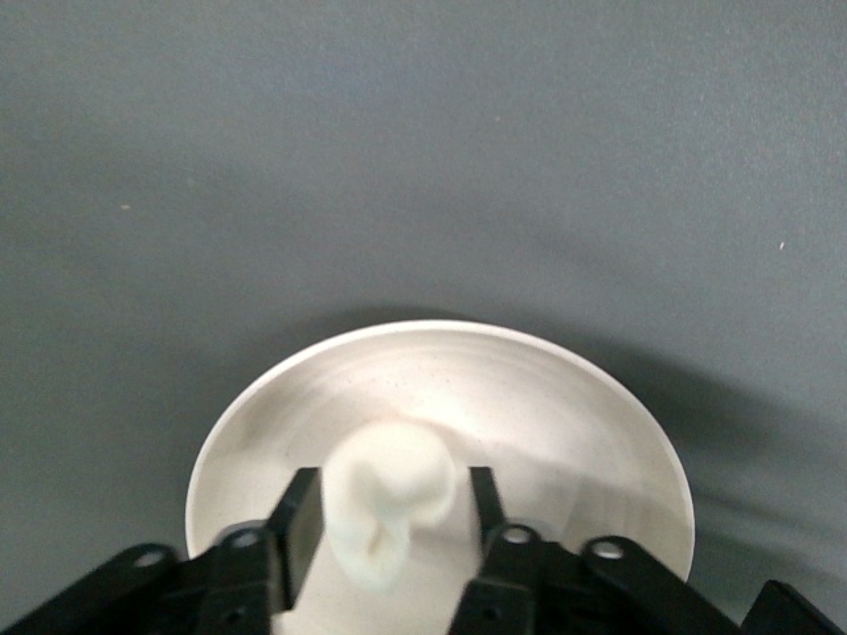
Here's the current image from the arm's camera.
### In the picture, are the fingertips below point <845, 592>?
no

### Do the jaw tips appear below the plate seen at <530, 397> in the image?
yes

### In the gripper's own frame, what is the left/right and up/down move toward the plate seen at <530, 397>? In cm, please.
5.0 centimetres to the right / 3.0 centimetres up

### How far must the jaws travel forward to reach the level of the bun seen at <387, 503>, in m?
0.049 metres

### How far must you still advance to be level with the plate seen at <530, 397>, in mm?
39 millimetres

